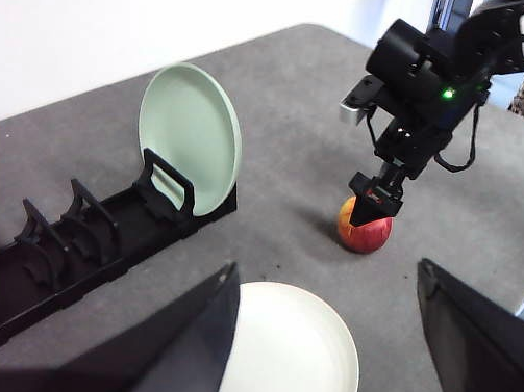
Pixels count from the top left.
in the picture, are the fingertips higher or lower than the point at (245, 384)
Higher.
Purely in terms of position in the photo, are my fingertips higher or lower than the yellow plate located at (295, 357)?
Higher.
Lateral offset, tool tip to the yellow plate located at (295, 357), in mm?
Left: 37 mm.
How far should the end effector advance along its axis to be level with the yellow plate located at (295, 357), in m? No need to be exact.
0.30 m.
